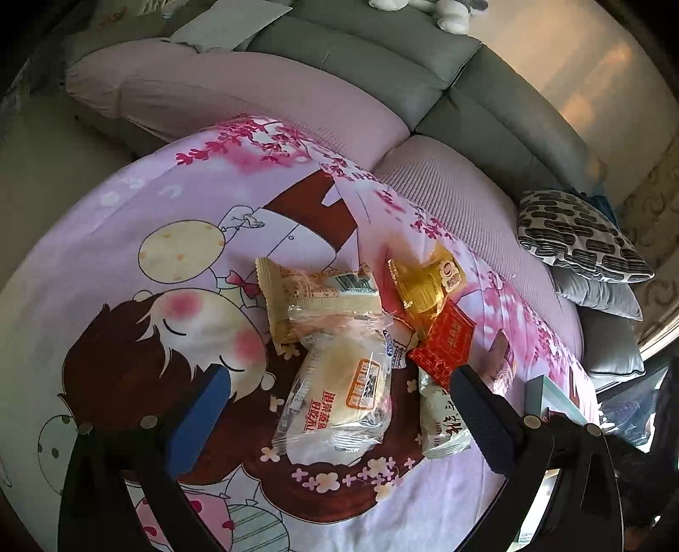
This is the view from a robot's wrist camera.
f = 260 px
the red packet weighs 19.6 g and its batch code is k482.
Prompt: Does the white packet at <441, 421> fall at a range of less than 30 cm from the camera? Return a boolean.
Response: True

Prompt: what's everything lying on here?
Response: it's all on a pink and white cloth with a cartoon girl and blossoms printed on it.

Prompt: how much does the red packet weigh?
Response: 19.6 g

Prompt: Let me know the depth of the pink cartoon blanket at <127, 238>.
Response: 15.3 cm.

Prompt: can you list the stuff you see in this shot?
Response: there are several wrapped snacks, a cartoon-print cloth, a grey and pink sofa, some cushions, a stuffed toy and a light box with a teal rim.

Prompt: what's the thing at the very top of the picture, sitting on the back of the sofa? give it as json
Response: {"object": "white stuffed toy"}

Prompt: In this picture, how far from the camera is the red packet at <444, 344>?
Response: 23.1 cm.

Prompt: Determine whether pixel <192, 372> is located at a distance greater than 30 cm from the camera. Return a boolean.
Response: False

